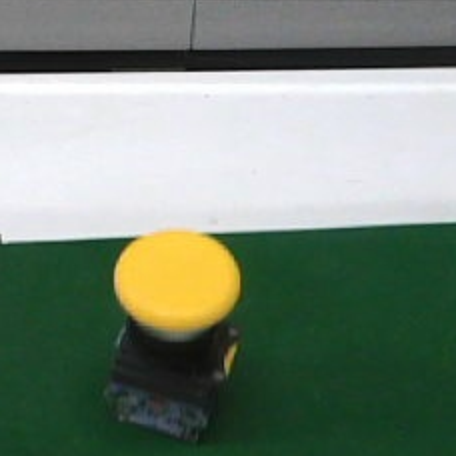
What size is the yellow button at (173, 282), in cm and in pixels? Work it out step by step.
Real span ≈ 3.8 cm
Edge pixels: (115, 282), (239, 282)
Span in pixels = 239 − 115 = 124 px
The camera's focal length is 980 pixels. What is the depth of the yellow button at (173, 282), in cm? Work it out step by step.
Distance from the camera = focal length × real span ÷ span in pixels = 980 × 3.8 ÷ 124 = 30.0 cm
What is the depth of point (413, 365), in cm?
36.9
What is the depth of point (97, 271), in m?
0.39
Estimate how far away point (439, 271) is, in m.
0.40
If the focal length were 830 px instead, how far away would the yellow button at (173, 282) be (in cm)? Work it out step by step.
Distance from the camera = focal length × real span ÷ span in pixels = 830 × 3.8 ÷ 124 = 25.4 cm
